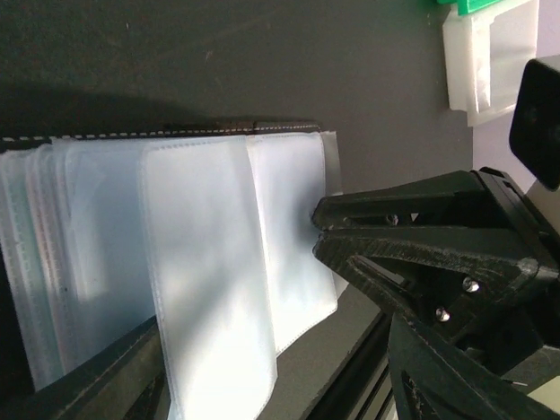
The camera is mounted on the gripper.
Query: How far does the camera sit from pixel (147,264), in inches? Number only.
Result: 3.6
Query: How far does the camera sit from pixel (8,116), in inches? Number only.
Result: 3.2
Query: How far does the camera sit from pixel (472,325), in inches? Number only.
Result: 5.8
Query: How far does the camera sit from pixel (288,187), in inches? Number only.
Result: 6.1
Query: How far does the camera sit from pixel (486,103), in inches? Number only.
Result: 15.2
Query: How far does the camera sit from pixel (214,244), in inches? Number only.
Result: 4.2
